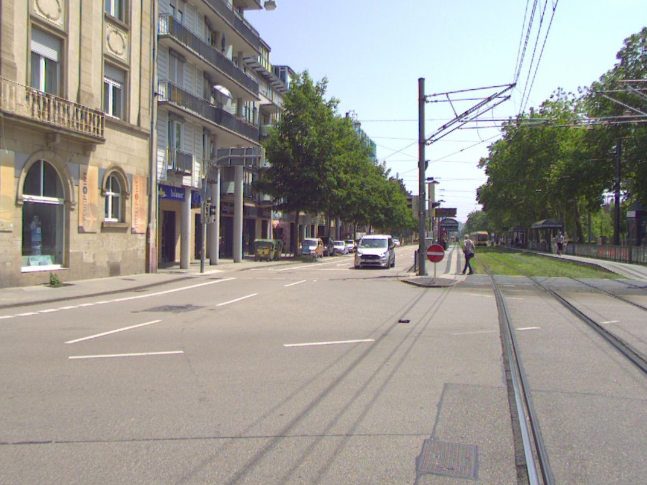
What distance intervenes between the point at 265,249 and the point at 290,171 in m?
7.97

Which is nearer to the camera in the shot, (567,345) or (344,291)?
(567,345)

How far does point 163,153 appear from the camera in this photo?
25531mm

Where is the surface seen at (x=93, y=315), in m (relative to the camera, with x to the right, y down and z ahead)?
(-4.76, 1.45, 11.92)

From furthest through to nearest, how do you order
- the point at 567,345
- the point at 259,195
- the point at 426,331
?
the point at 259,195
the point at 426,331
the point at 567,345

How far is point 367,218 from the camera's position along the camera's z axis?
76.0m

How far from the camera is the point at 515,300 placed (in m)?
15.3

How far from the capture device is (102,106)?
21.5 metres

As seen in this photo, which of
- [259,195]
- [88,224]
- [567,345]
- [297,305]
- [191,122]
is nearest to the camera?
[567,345]

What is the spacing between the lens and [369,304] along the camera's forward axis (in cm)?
1422

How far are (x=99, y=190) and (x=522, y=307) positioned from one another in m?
14.2

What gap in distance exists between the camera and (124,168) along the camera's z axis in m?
21.9

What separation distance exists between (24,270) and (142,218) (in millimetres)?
6992

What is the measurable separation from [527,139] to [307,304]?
66.4 meters

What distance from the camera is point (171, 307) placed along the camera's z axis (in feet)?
44.6

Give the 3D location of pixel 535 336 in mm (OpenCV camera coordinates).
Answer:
(3199, 1393, 9779)

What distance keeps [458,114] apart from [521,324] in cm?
1498

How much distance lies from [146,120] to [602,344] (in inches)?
750

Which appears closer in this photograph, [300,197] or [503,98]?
[503,98]

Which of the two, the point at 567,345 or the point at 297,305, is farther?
the point at 297,305

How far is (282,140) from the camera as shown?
45.5m

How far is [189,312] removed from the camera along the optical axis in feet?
40.6

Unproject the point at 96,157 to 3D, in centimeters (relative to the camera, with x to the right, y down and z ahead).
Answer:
(-795, -288, 2009)
